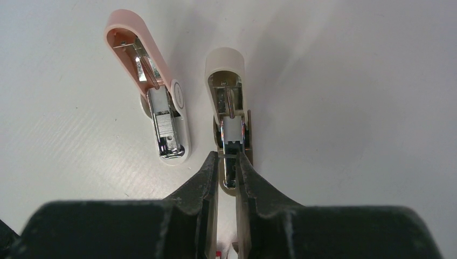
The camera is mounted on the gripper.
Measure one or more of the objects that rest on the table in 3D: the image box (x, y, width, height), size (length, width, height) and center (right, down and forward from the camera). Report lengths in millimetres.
pink stapler: [105, 10, 86, 155]; [92, 28, 69]; [-50, -19, 158] mm

